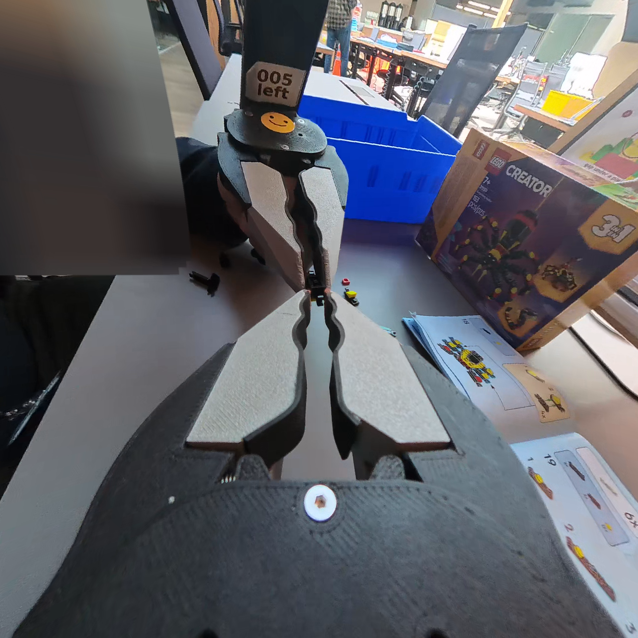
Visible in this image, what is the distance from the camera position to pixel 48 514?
139 millimetres

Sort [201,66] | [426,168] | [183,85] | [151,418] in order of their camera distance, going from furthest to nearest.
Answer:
[183,85]
[201,66]
[426,168]
[151,418]

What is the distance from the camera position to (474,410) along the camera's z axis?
72 mm

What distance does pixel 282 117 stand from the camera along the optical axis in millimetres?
206

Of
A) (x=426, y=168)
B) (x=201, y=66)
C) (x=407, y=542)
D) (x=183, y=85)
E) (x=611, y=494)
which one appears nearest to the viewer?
(x=407, y=542)

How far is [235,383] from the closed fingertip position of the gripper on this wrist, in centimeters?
8.4

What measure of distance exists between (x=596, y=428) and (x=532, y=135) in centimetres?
246.0

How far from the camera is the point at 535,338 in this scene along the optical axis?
256mm

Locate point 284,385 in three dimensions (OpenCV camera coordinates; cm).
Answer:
(-1.0, 2.0, 7.9)

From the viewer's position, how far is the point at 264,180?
0.174 meters

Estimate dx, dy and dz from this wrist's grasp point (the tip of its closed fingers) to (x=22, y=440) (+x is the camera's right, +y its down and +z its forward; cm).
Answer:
(-29.5, 13.5, 11.4)

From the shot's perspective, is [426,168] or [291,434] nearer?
[291,434]

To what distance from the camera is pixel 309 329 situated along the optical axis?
0.249m

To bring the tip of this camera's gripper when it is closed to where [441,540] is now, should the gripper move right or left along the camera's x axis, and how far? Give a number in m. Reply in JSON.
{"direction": "right", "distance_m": 0.021}

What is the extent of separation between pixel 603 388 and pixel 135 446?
37.5cm

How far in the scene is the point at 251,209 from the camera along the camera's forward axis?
161 mm

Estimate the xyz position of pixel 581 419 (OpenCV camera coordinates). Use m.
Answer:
(0.227, 0.087, 0.232)

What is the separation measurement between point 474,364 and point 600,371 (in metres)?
0.158

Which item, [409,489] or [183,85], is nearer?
[409,489]

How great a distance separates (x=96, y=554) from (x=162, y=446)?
0.065 ft

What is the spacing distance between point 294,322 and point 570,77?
17.936 feet

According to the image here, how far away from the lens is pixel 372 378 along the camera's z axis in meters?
0.082

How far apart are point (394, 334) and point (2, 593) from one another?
0.907ft

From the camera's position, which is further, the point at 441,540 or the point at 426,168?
the point at 426,168

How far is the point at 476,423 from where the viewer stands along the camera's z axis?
0.227 feet

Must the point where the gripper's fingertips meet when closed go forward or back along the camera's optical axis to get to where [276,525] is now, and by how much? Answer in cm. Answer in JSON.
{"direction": "back", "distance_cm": 10.6}

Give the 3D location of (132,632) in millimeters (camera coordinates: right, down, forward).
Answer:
(-25, 43, 36)
